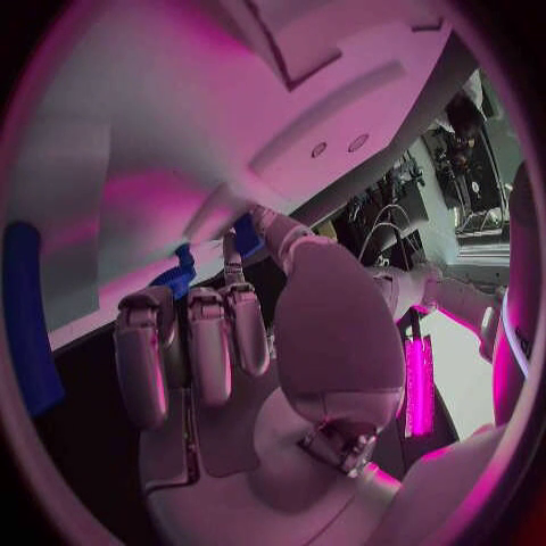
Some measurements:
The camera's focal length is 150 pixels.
how far away is the surface at [270, 159] from the surface at [224, 233]
I need it in centimeters. Leave out the unit.
Answer: 7.9
What depth would a depth sensor at the camera report for the surface at [193, 191]? I need it in centimeters. Leave out the unit.
Answer: 7.4
What's the z-distance of the surface at [232, 152] from the camera? I need it in centimeters. Leave out the unit.
Answer: 6.7
What's the depth to the surface at [270, 159]? I need it in centimeters. Leave out the unit.
Answer: 8.1
I'm trying to figure out if the surface at [198, 187] or the surface at [388, 192] is closer to the camera. Which?
Answer: surface at [198, 187]
